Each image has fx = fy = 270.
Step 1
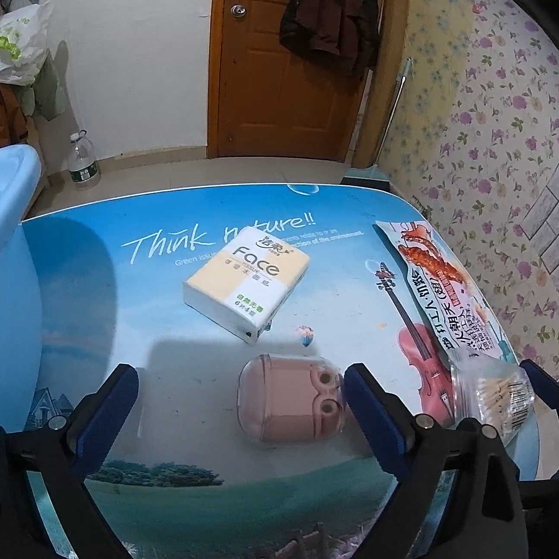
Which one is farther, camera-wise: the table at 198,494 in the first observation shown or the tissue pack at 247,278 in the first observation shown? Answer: The tissue pack
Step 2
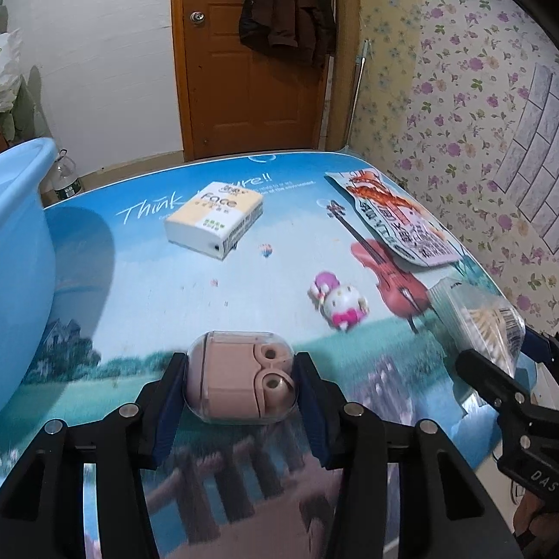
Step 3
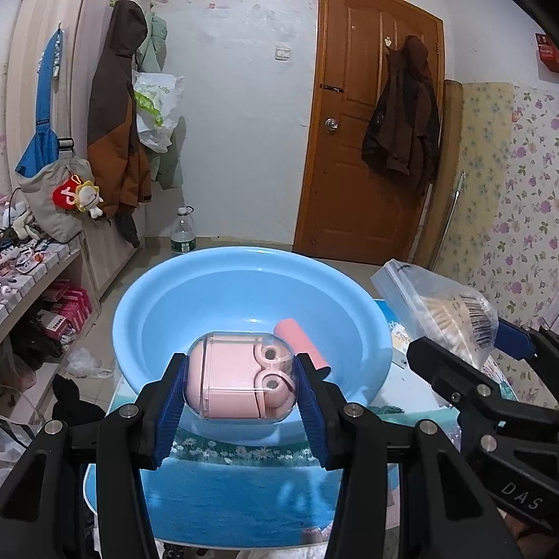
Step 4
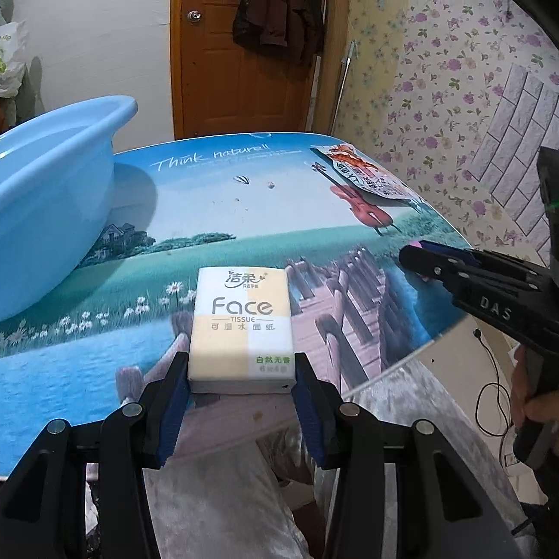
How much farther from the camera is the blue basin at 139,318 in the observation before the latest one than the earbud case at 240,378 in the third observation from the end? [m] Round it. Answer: 0.14m
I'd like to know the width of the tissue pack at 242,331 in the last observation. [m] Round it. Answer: About 0.04m
